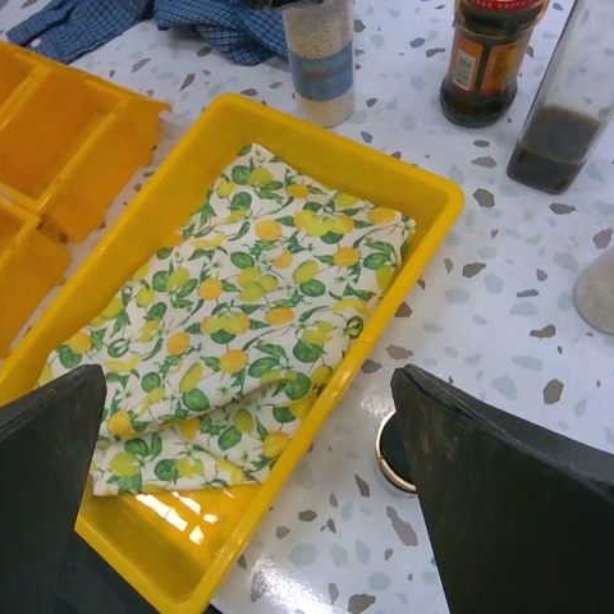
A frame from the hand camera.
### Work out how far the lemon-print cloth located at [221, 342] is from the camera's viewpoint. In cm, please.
38.9cm

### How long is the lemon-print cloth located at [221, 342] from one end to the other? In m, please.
0.328m

